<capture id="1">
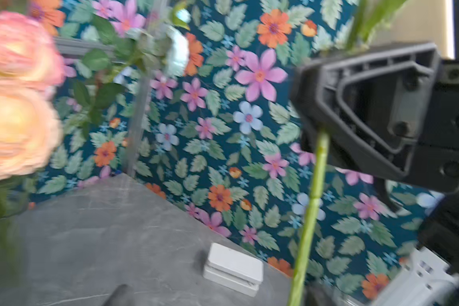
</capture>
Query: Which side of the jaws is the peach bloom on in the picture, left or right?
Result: left
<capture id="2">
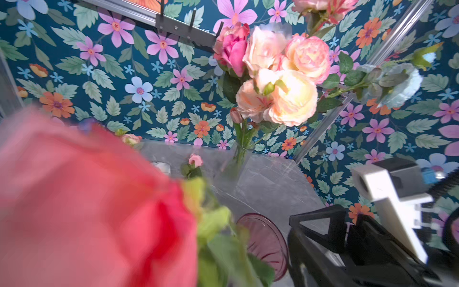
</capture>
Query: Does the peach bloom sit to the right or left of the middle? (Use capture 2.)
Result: right
